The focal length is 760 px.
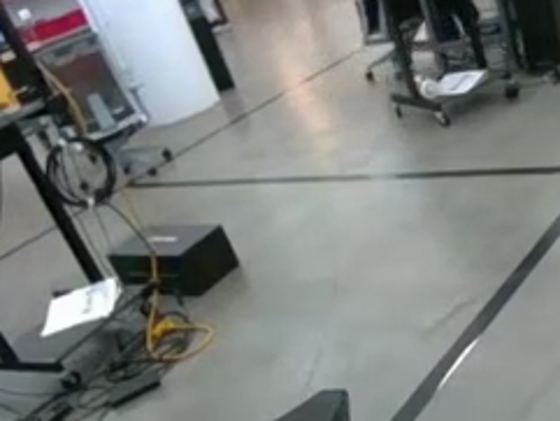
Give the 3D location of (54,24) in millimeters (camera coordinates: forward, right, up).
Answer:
(5784, -1488, 1251)

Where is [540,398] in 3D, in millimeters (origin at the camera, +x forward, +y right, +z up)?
(1912, 695, -506)

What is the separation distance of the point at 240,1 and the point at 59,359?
14.798 feet

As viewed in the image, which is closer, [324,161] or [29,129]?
[29,129]

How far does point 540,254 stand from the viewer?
257.7cm

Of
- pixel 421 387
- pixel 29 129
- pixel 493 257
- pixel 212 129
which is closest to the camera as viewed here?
pixel 421 387

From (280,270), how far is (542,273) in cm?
121.2

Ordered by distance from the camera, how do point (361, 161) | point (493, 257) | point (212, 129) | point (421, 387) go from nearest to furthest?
1. point (421, 387)
2. point (493, 257)
3. point (361, 161)
4. point (212, 129)

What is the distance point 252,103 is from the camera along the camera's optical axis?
6.037 meters

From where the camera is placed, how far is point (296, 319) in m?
2.855

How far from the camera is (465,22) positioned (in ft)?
14.273

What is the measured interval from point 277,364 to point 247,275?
806mm

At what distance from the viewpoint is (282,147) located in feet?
15.849

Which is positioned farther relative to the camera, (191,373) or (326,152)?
(326,152)

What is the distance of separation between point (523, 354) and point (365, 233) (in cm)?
128.5

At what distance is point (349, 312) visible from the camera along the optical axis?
107.66 inches

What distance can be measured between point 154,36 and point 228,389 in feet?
12.122

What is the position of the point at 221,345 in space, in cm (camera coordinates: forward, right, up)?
(288.7, -20.8, -50.5)

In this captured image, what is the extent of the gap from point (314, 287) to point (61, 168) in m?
1.085

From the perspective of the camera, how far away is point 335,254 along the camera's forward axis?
3.227 meters

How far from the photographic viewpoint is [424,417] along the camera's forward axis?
6.715 feet

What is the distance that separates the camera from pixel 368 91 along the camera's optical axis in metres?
5.305

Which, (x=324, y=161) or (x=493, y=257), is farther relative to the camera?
(x=324, y=161)
